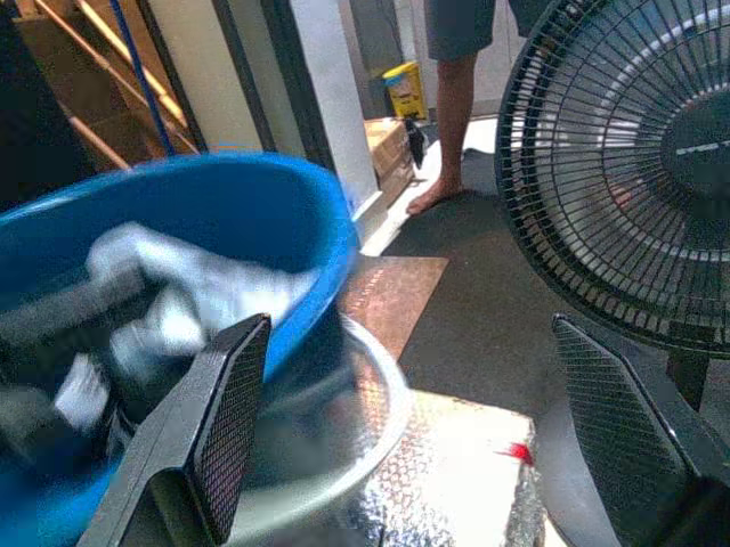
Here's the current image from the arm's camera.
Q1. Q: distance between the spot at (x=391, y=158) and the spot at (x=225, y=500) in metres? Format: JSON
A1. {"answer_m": 1.430}

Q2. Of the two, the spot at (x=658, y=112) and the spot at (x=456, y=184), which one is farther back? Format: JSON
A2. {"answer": "spot at (x=456, y=184)"}

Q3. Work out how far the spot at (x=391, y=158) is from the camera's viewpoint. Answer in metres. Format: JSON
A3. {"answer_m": 1.456}

